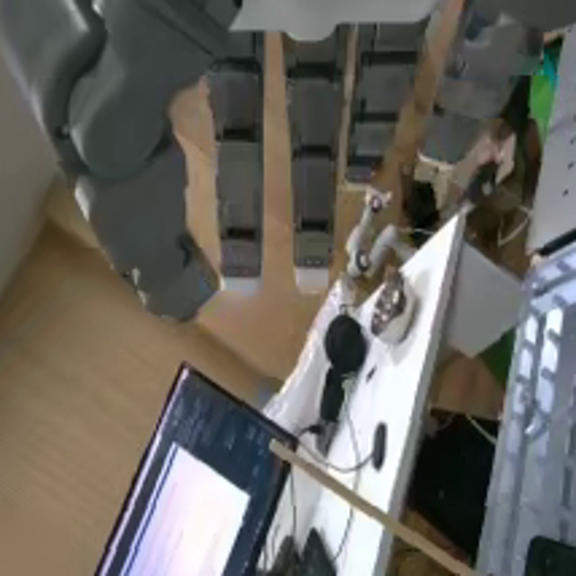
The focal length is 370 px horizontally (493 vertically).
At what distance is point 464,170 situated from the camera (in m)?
2.069

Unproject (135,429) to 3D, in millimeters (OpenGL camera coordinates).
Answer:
(-1027, -721, -2482)

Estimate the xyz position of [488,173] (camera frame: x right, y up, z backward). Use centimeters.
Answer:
(98.6, 42.4, -179.9)

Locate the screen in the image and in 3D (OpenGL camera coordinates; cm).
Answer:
(187, 507), at (-23.5, -38.5, -85.2)

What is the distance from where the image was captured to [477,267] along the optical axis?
27.04 inches

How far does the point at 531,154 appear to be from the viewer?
1.867m

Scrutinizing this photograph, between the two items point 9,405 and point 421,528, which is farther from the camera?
point 9,405

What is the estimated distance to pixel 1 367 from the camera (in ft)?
8.146

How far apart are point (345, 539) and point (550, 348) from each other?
1.536 feet

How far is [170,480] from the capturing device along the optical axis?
865mm

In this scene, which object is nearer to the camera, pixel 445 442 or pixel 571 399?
pixel 571 399

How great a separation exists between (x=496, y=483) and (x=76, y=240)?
2.833 meters

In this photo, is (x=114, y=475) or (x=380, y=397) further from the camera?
(x=114, y=475)

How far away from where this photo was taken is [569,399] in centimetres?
25.7

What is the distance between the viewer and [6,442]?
2.423 m

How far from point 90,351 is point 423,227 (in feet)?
8.211

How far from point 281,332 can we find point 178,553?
5.396 feet

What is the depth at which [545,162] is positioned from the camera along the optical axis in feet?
1.246
